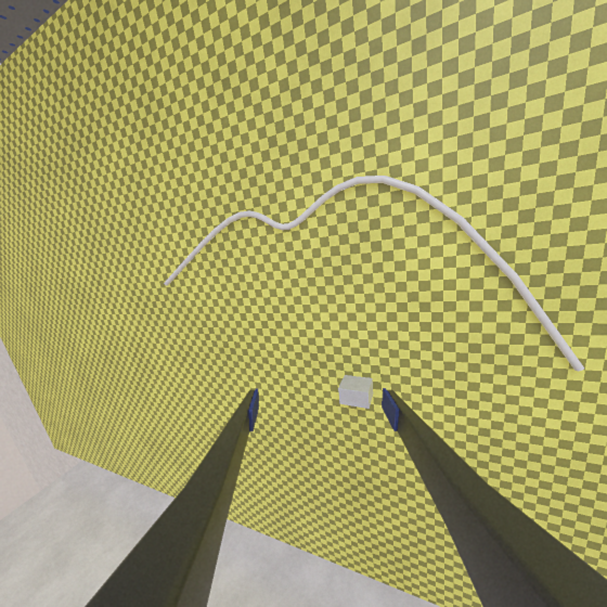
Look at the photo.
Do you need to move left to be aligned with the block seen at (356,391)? nope
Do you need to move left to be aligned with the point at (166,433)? yep
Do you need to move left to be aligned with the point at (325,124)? nope
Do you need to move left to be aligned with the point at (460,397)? nope
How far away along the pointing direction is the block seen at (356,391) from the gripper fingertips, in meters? ~0.112m
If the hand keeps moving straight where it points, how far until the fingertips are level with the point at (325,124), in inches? ~4.9in
